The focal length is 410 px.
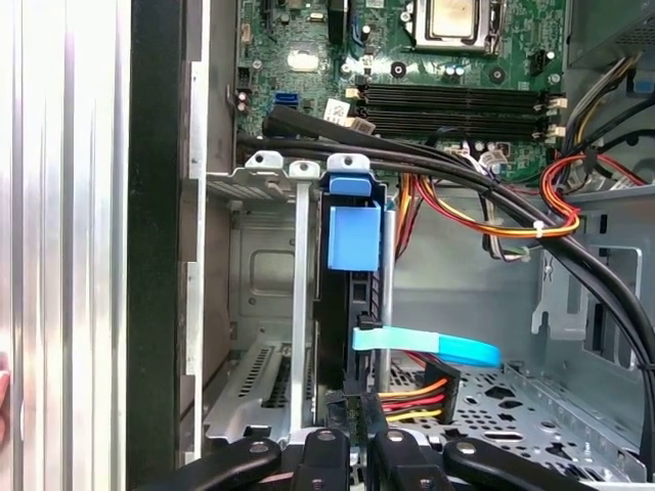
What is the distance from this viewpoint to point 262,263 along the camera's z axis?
320 mm

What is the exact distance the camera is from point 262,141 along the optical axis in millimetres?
262

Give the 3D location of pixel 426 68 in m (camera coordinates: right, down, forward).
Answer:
(0.074, -0.137, 0.303)

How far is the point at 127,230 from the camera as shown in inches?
5.82

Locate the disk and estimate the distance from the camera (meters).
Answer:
(354, 236), 0.167 meters

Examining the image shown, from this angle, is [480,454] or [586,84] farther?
[586,84]

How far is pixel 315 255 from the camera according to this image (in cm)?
17.6

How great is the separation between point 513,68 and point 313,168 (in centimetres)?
22.8

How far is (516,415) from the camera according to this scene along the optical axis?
24.7 cm

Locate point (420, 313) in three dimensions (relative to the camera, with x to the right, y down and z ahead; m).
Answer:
(0.075, 0.051, 0.329)

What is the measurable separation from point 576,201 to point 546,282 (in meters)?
0.061

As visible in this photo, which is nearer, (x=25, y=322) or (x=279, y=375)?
(x=279, y=375)

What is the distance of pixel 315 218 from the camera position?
175 mm

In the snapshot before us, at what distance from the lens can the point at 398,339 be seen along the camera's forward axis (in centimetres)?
16.1

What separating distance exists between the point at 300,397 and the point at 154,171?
0.109m

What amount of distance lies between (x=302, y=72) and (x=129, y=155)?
0.630 ft

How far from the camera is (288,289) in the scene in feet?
1.054

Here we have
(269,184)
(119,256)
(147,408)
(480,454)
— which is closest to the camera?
(480,454)
